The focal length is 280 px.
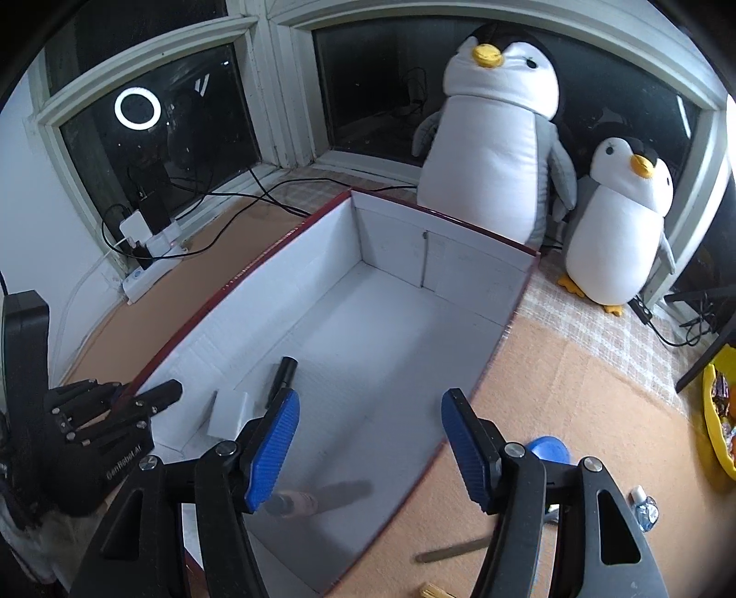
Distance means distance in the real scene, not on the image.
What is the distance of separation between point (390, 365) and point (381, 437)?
2.67 inches

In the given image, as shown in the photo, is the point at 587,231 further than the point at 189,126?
No

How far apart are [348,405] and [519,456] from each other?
184mm

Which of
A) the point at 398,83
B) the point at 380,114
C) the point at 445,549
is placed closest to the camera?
the point at 445,549

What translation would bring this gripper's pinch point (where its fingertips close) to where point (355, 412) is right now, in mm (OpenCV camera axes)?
(-13, 43, 104)

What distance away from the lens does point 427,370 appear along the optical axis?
0.829ft

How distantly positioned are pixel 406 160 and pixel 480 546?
0.562 metres

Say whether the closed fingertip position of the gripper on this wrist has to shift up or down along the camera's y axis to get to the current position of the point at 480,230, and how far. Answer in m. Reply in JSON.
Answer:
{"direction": "up", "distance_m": 0.109}

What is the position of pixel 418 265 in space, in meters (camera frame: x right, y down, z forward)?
(0.051, -0.056, 0.288)

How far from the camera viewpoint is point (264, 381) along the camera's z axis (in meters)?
0.256

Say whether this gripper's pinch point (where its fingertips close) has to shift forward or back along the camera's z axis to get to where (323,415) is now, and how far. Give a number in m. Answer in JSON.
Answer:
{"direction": "forward", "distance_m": 0.105}

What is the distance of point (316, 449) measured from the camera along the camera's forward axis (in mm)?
216

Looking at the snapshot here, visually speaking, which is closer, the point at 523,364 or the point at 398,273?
the point at 523,364

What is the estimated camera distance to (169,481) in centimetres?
5.7

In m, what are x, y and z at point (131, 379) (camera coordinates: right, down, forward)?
(-0.306, 0.077, 0.262)

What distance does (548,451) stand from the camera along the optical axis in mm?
183

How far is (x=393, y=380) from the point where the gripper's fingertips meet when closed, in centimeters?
12.3

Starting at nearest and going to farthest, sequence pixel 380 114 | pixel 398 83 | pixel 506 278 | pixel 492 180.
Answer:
pixel 506 278 → pixel 492 180 → pixel 398 83 → pixel 380 114

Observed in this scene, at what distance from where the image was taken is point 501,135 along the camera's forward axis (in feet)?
0.715

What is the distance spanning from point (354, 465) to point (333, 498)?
34 mm

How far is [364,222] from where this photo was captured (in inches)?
11.38

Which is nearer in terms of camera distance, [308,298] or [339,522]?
[339,522]

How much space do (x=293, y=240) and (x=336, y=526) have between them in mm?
239

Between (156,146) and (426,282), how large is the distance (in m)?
0.519

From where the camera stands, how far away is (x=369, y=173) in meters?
0.490

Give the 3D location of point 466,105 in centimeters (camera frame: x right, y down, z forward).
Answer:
(10.2, -22.5, 22.2)

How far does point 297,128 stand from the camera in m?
0.472
